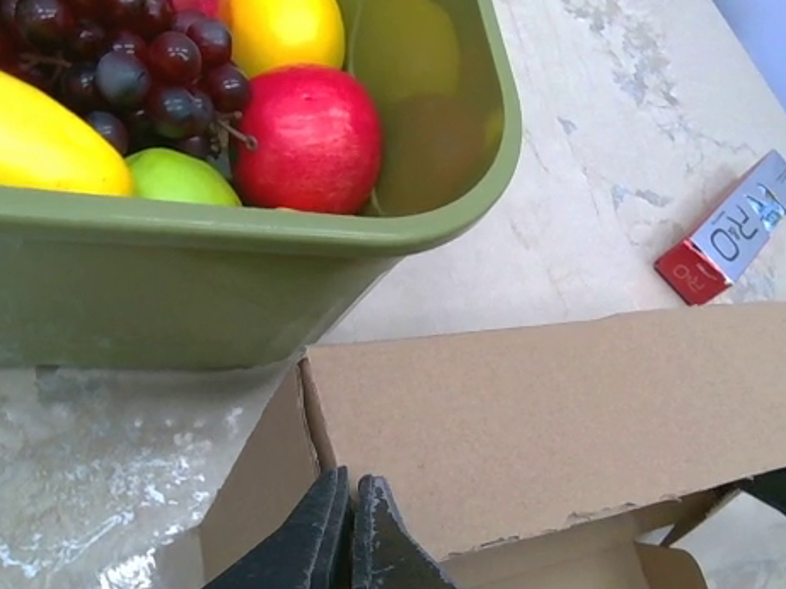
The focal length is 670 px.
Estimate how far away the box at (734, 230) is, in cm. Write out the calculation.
True size: about 4.6 cm
Opposite edges: (715, 210), (755, 252)
Apparent size = sqrt((755 - 715)^2 + (252 - 210)^2) = 58 px
Depth = focal length * true size / apparent size = 670 * 4.6 / 58 = 53.1 cm
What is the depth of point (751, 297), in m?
0.555
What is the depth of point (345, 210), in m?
0.326
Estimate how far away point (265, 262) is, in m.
0.215
